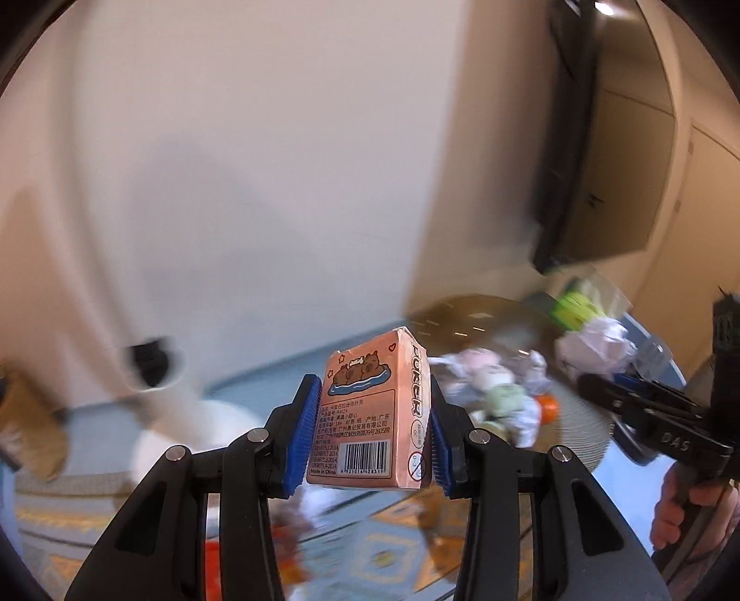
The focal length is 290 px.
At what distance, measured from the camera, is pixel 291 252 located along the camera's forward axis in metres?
0.233

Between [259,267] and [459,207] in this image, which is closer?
[259,267]

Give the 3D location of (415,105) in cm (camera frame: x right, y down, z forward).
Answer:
(4.3, -17.2, 19.2)

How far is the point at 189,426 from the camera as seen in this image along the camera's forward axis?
0.188 m

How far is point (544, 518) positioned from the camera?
0.047 m

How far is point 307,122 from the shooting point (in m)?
0.170

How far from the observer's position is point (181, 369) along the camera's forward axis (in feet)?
0.807

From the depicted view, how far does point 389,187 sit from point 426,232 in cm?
7.5

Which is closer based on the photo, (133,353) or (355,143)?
(133,353)

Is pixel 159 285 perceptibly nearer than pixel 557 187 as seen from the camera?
Yes

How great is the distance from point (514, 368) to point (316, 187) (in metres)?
0.300

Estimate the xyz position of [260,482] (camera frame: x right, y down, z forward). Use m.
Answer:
(-0.027, 0.046, 0.060)

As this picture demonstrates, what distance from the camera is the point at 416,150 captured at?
22.3cm

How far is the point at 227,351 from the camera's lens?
26.3cm

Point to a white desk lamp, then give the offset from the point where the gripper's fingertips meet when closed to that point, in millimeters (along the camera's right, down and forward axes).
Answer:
(175,416), offset (-145, 49, 41)

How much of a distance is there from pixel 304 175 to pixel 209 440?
0.244 meters

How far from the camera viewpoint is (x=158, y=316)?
0.660 feet

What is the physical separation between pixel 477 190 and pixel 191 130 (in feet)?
0.940
